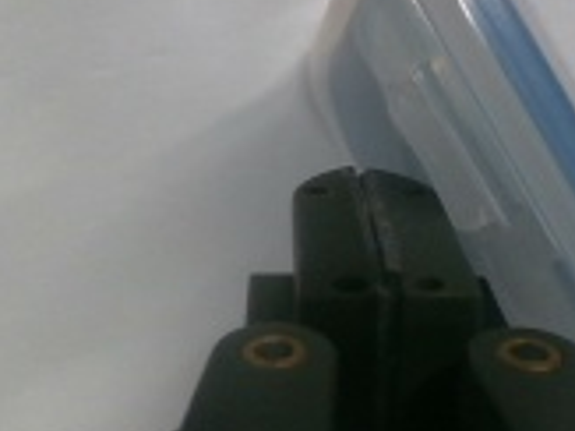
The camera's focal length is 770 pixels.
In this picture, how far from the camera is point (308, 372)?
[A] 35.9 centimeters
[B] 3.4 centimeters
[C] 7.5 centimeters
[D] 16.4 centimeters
C

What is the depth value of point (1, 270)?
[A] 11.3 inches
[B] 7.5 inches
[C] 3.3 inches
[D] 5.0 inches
D

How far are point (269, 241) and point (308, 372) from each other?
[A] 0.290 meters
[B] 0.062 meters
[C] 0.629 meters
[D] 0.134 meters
B

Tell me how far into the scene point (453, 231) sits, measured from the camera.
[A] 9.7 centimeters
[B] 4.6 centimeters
A

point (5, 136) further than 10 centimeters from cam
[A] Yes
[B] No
A

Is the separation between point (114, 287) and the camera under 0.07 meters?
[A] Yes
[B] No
B

